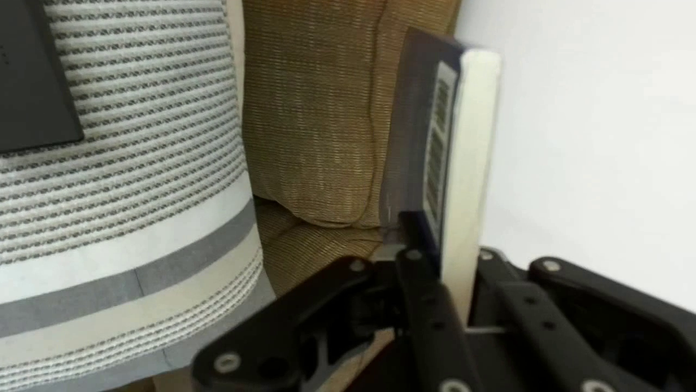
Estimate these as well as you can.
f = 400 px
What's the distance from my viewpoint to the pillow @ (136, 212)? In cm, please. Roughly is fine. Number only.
23

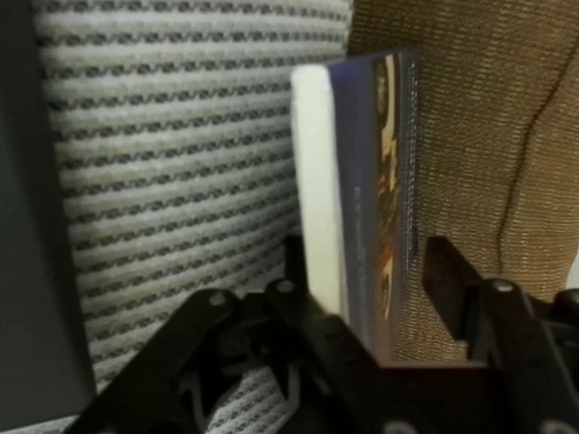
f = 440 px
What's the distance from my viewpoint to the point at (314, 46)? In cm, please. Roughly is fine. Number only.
15

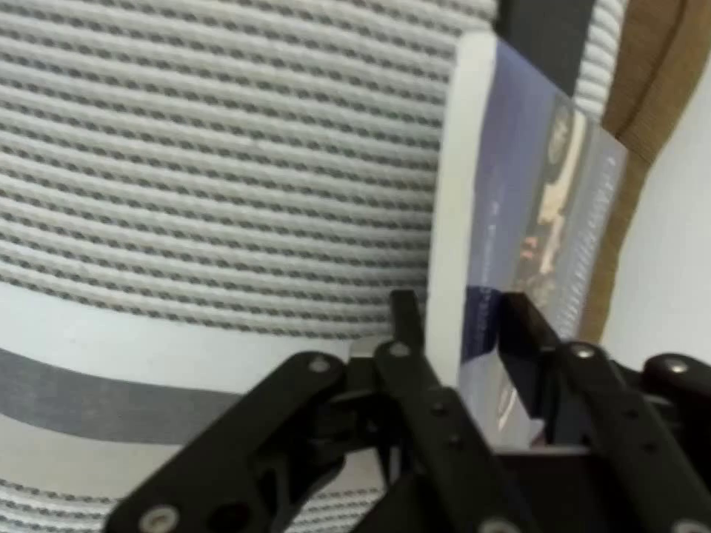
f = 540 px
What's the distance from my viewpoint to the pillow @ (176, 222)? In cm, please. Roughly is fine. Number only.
17

